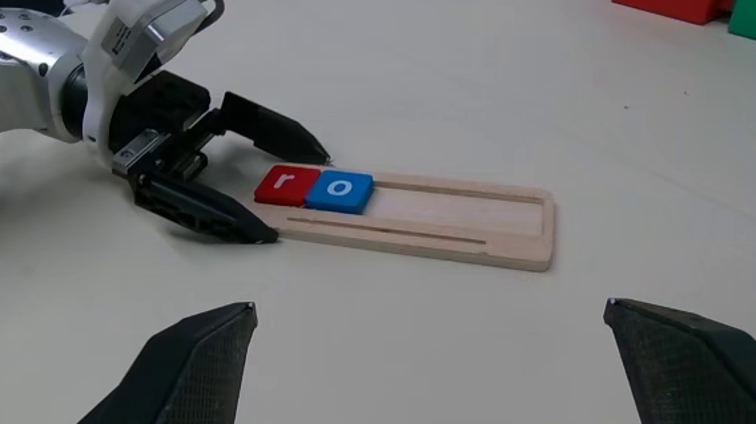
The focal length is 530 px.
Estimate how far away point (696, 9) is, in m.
0.468
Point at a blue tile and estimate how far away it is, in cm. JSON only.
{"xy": [340, 190], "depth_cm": 29.4}
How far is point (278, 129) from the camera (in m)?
0.321
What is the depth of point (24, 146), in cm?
37.3
